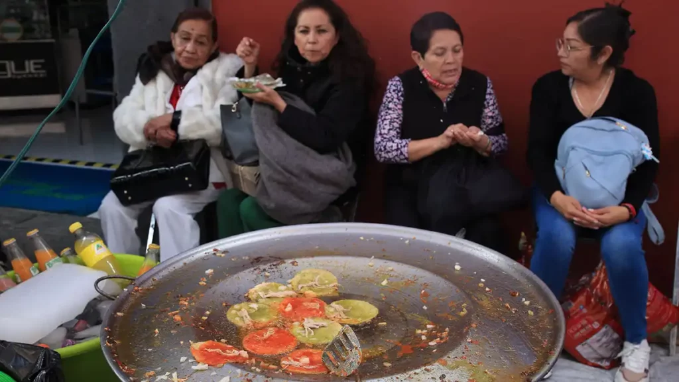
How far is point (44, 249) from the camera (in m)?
2.369
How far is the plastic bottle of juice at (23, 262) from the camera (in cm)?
235.9
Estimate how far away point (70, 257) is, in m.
2.312
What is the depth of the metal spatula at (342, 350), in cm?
125.9
